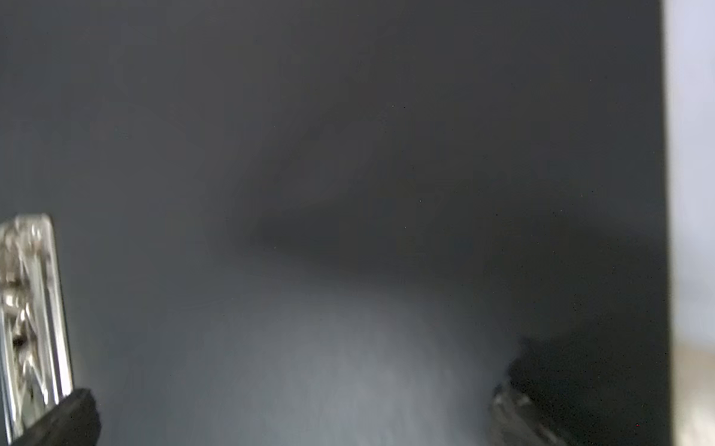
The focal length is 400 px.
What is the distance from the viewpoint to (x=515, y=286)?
0.10 m

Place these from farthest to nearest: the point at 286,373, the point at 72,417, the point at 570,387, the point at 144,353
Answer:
the point at 144,353 → the point at 286,373 → the point at 570,387 → the point at 72,417

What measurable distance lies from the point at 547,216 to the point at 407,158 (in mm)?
33

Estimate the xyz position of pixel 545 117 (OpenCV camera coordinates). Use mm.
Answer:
(40, -22, 95)

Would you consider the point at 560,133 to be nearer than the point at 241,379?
Yes

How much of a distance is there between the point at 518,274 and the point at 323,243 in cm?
4.9

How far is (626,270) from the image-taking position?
0.10m

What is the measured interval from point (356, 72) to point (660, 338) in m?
0.09

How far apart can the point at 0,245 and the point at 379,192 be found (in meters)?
0.19

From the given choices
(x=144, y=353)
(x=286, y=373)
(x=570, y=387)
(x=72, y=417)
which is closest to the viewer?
(x=72, y=417)

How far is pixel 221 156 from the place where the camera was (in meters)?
0.12

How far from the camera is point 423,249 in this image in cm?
10.7

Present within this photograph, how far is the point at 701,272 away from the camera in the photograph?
0.09 meters

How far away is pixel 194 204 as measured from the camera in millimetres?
129

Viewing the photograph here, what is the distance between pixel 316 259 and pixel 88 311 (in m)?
0.11

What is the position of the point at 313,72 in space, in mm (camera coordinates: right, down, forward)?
(-13, -39, 109)

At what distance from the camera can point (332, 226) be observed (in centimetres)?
11.4

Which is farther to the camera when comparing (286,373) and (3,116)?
(3,116)

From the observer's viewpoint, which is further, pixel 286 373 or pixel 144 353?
pixel 144 353

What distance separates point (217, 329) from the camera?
0.13 m

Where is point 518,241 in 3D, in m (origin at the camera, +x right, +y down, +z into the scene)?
(0.036, 0.004, 0.100)

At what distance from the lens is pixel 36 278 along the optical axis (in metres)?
0.16

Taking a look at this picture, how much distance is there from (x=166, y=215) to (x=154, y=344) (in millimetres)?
47
